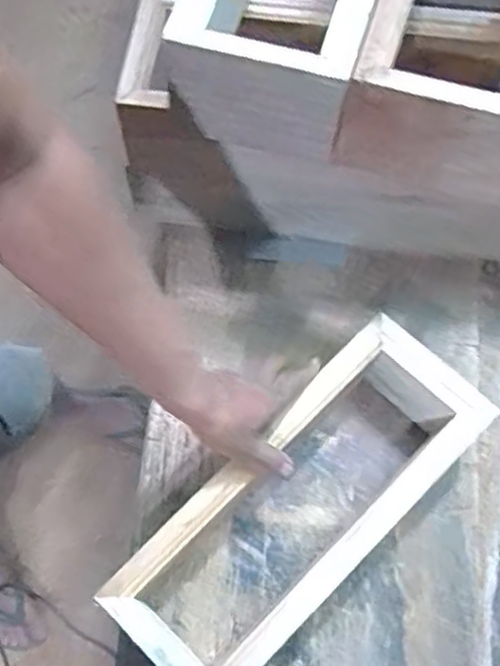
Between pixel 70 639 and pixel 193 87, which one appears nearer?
pixel 193 87

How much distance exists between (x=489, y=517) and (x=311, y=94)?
481 millimetres

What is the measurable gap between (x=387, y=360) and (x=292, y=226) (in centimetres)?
21.6

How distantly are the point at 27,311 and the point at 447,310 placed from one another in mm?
888

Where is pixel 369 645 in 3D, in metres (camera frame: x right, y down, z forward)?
(0.126, 0.327, 0.664)

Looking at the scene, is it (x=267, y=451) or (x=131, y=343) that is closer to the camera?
(x=131, y=343)

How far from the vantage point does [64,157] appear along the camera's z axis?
40.4cm

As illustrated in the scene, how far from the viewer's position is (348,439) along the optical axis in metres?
0.751

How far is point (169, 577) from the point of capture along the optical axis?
2.226 feet

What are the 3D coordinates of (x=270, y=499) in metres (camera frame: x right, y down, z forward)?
(0.022, 0.186, 0.717)

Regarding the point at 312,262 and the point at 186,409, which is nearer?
the point at 186,409

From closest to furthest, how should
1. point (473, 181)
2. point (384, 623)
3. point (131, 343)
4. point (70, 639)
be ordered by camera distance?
point (131, 343), point (473, 181), point (384, 623), point (70, 639)

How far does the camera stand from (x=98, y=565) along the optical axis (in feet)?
4.176

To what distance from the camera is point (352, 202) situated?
75.0 cm

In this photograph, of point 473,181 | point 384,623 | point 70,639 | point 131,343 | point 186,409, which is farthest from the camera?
point 70,639

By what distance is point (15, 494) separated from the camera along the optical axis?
129.8 centimetres

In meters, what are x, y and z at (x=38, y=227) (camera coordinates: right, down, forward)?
(-0.137, -0.066, 0.427)

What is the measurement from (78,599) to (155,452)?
687mm

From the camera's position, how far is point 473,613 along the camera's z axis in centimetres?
68.8

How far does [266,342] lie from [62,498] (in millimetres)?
728

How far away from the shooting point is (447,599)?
689 millimetres

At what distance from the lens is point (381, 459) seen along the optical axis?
2.430 feet

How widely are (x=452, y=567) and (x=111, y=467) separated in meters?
0.804
